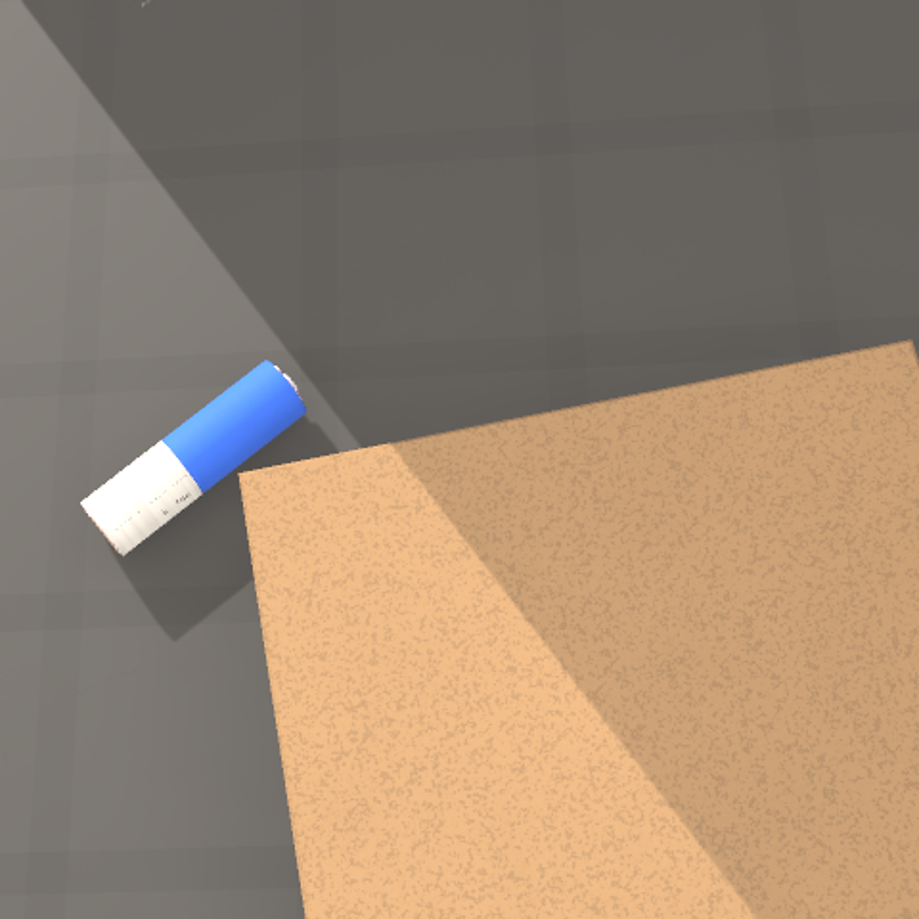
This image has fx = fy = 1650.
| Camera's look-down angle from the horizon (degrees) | 68° |
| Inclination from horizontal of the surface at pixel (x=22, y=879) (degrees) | 0° |
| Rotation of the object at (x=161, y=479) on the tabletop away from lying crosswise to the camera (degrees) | 40° |
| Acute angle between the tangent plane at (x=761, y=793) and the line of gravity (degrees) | 90° |
